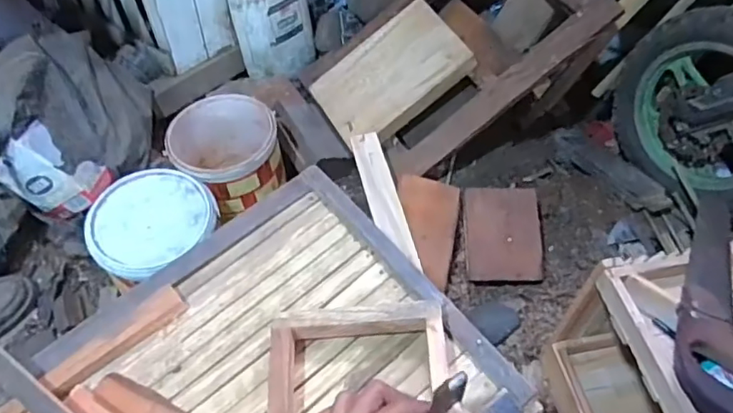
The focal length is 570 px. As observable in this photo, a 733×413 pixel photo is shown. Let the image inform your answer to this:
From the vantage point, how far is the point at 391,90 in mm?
1103

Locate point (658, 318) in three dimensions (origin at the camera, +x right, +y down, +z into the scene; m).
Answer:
(0.336, 0.127, 0.658)

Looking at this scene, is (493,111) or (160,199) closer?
(160,199)

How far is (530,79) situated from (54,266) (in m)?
0.929

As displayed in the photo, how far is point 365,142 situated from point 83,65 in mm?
564

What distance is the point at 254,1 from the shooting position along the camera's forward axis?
1.168 metres

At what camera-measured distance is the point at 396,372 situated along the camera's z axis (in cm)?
52.7

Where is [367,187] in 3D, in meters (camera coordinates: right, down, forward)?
(0.003, -0.034, 0.989)

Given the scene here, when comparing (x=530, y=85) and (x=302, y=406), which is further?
(x=530, y=85)

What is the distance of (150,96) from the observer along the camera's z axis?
118.2 cm

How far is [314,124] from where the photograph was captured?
1.084 m

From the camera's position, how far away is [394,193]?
39.06 inches

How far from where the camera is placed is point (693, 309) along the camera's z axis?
0.628m

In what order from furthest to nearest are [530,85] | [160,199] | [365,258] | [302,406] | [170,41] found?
[170,41] > [530,85] > [160,199] > [365,258] > [302,406]

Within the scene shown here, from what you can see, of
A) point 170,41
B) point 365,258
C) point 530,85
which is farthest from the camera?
point 170,41

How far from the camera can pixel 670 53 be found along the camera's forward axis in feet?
3.325

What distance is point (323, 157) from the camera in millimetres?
1045

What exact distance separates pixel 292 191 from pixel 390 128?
487 millimetres

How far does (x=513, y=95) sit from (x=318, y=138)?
0.373 m

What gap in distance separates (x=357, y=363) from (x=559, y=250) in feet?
2.020

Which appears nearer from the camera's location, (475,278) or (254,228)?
(254,228)

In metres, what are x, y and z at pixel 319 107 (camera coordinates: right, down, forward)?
(-0.098, -0.207, 1.176)

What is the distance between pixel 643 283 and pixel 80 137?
919mm
